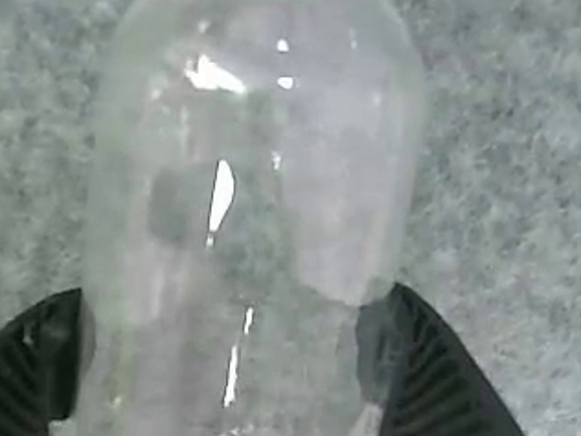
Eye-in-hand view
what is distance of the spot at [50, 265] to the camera ~12.8cm
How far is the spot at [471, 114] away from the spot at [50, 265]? ~7.3cm
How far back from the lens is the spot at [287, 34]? ~11.9cm
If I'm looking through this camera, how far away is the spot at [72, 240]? ~12.6cm
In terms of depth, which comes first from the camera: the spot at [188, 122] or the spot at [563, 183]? the spot at [188, 122]
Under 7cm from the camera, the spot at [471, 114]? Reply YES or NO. NO
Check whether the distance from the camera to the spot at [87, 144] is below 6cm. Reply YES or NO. NO
